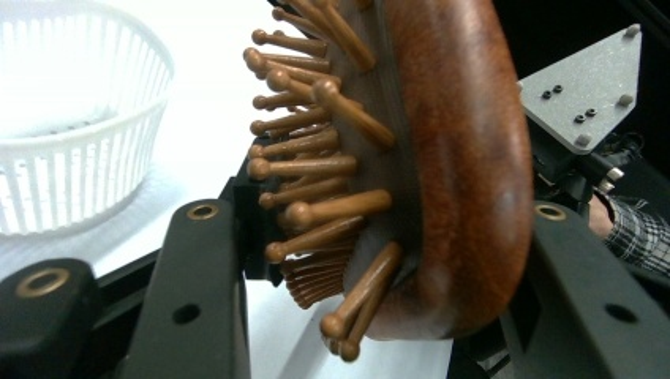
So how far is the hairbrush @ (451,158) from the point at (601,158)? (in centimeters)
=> Around 18.2 centimeters, point to point.
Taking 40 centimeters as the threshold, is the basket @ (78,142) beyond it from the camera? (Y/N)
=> N
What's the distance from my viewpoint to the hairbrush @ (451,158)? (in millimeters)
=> Maybe 56 millimeters.
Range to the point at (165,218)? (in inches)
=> Depth: 9.9 inches.
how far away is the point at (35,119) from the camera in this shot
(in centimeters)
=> Roughly 23.6 centimeters from the viewpoint.
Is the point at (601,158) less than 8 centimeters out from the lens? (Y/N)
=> N
